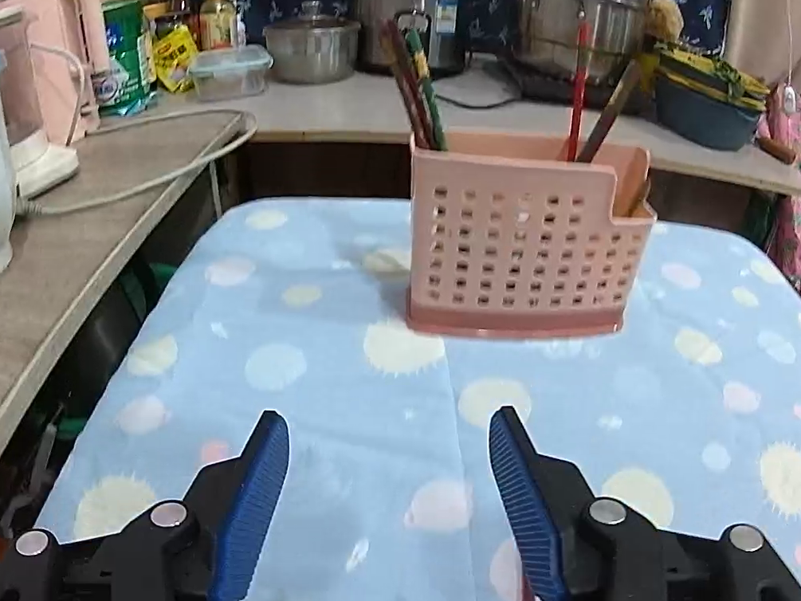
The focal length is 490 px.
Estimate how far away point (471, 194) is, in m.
0.32
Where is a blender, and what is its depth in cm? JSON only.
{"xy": [27, 116], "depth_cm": 48.2}
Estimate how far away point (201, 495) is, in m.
0.08
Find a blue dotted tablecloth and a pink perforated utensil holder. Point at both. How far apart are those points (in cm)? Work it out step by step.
Blue dotted tablecloth: pixel (354, 395), depth ~ 33.1 cm
Pink perforated utensil holder: pixel (525, 252), depth ~ 33.6 cm
Gap across the image ~ 15.6 cm
Depth gap = 33.6 - 33.1 = 0.5 cm
Distance = sqrt(gap across the image**2 + depth gap**2) = sqrt(15.6**2 + 0.5**2) = 15.6 cm
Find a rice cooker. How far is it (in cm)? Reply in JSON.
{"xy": [410, 5], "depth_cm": 81.0}
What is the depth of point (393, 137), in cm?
65.8
